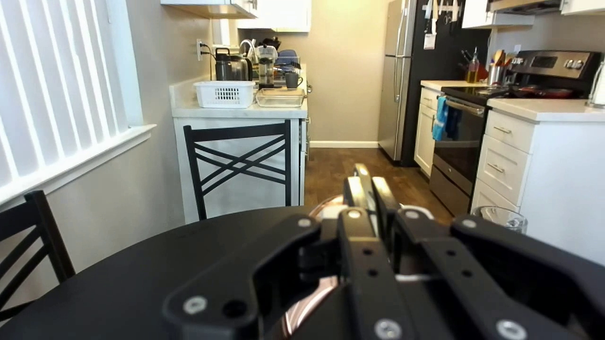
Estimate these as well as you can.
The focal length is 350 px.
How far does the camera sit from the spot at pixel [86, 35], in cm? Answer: 103.8 centimeters.
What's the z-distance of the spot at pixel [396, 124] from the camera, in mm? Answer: 3691 millimeters.
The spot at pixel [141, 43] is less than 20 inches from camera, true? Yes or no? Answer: No.
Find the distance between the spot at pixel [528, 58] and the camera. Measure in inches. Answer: 102.5 inches.
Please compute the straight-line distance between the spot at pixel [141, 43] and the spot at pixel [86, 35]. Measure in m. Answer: 0.319 meters.
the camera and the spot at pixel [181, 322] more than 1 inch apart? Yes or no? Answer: Yes.
